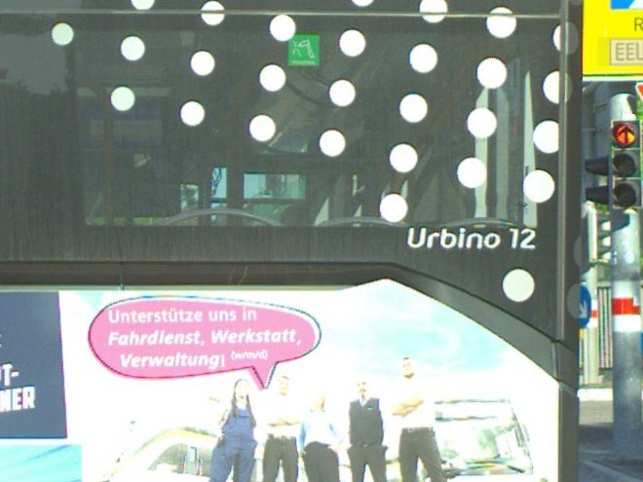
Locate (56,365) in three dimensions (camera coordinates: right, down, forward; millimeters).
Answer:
(-719, 335, 9004)

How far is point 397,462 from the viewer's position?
29.8 ft

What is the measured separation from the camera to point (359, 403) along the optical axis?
356 inches

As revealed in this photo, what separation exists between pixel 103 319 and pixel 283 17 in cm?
95

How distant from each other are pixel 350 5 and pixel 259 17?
0.82 feet

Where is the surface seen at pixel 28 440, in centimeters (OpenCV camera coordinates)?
(-79, 54, 902)

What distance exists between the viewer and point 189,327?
30.2ft

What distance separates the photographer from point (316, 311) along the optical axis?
9.07m

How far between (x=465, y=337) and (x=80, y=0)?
1.39m

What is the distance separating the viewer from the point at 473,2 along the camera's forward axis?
9.15m

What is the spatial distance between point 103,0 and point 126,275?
74 cm

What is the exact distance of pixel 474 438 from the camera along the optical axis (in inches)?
358

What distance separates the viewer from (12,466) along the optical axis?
8.99 meters

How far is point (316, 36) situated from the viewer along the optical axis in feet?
29.8

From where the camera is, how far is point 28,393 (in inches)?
355

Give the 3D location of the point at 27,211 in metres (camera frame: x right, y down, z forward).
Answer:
(-0.80, -0.08, 9.03)
